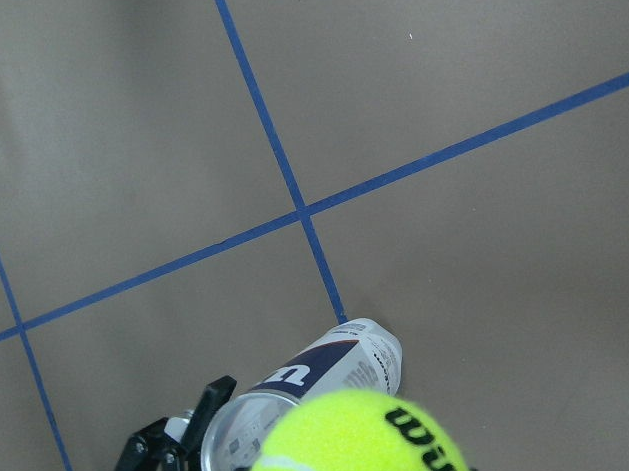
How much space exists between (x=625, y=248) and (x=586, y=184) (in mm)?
59

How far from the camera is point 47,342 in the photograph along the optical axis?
0.56 metres

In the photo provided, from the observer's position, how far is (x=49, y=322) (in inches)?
22.09

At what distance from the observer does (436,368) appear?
16.44 inches

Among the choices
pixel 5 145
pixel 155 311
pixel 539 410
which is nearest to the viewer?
pixel 539 410

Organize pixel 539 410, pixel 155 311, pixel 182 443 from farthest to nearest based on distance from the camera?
1. pixel 155 311
2. pixel 539 410
3. pixel 182 443

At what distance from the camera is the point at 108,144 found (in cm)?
51.2

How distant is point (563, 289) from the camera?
1.245 ft

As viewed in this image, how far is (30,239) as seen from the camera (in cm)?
56.0

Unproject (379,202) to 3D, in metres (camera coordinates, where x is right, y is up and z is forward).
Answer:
(0.060, 0.030, 0.423)

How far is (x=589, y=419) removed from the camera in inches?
14.99

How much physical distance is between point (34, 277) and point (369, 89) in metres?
0.46

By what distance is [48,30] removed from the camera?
526mm

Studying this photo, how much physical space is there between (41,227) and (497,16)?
0.54m

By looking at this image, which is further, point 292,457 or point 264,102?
point 264,102

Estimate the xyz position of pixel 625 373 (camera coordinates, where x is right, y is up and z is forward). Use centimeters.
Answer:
(25.1, -11.2, 37.0)

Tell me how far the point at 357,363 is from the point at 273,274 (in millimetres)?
172

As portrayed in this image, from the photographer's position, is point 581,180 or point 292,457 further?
point 581,180

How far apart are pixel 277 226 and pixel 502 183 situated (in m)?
0.21

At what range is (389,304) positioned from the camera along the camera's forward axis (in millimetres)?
427

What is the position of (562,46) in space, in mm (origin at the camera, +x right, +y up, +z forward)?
(198, 151, 367)

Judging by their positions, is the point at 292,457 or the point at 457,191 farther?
the point at 457,191

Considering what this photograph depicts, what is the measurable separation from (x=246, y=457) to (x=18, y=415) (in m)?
0.49
